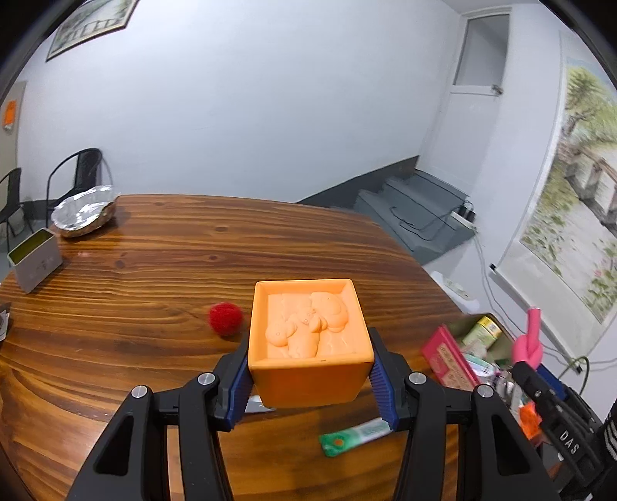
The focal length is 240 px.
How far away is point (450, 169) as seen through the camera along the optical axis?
148.9 cm

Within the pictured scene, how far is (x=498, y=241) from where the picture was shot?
1050mm

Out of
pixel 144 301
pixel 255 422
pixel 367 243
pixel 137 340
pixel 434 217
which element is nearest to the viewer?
pixel 255 422

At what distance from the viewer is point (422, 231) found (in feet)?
4.75

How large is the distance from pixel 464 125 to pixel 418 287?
66.60 inches

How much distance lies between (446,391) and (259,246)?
425 mm

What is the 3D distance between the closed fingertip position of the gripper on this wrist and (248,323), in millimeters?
184

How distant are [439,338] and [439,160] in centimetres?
186.6

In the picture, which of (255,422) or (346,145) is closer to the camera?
(255,422)

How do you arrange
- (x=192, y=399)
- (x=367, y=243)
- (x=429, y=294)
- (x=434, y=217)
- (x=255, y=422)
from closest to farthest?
(x=192, y=399) → (x=255, y=422) → (x=429, y=294) → (x=367, y=243) → (x=434, y=217)

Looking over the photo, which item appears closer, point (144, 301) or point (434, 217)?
point (144, 301)

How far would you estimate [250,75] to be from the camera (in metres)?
1.20

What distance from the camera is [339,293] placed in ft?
0.41

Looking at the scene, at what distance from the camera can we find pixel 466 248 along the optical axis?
4.196ft

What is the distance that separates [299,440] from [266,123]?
1805 mm

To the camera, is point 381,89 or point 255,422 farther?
point 381,89

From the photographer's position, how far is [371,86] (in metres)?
1.39

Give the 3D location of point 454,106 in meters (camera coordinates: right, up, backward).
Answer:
(1.183, 1.373, -1.355)

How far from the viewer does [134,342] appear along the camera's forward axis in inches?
8.39

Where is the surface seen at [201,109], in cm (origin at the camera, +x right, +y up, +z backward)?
(-79.2, 116.3, -127.0)

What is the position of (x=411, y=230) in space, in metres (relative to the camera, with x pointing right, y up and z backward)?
(0.640, 0.265, -1.423)

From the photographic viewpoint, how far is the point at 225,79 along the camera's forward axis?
118.0 cm

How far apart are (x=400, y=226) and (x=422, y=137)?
1.03m

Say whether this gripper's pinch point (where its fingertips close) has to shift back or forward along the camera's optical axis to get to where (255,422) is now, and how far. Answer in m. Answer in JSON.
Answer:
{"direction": "forward", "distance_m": 0.060}

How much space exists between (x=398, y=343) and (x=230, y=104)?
5.824 feet

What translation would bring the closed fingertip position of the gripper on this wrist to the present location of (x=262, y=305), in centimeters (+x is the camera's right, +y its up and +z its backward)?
(-2.4, 1.8, 1.7)

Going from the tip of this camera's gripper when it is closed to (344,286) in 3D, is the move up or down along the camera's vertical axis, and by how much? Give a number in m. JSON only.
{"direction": "up", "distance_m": 0.027}
